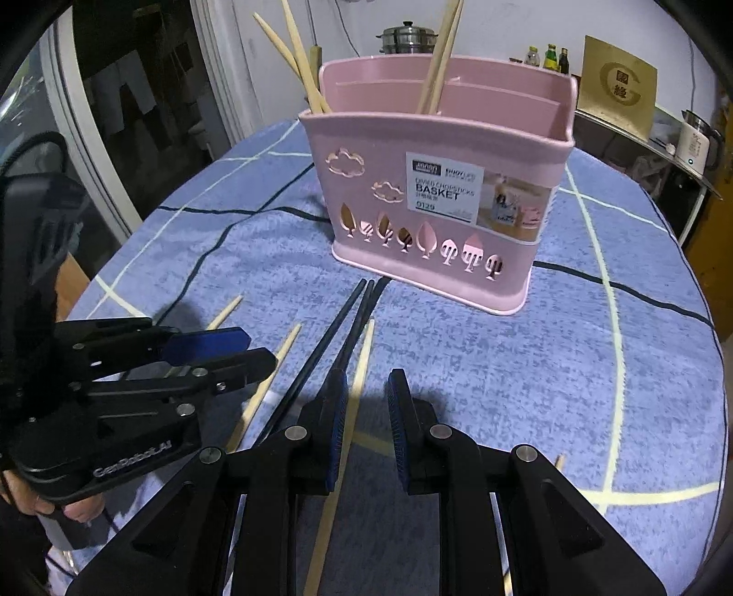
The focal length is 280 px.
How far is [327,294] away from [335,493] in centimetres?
12.2

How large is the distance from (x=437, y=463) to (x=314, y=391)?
90 millimetres

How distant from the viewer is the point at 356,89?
0.141 metres

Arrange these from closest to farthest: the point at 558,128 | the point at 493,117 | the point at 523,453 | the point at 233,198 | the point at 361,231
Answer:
the point at 523,453, the point at 558,128, the point at 493,117, the point at 361,231, the point at 233,198

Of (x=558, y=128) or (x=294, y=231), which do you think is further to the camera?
(x=294, y=231)

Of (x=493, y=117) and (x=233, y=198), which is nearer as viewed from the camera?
(x=493, y=117)

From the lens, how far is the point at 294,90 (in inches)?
36.85

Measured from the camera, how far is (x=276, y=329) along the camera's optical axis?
6.90 inches

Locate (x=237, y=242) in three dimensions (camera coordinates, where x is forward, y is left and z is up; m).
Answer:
(0.237, 0.118, 0.060)

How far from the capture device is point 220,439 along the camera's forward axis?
133 mm

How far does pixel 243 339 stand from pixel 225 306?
4.7cm

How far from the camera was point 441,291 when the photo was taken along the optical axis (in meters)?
0.175

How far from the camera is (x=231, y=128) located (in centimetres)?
96.2

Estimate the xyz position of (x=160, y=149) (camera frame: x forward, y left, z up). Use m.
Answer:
(2.210, 2.347, 1.825)

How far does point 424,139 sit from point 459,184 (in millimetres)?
27

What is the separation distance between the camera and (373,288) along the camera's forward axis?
185 mm

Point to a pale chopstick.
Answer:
(353, 404)

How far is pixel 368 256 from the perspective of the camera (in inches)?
7.68
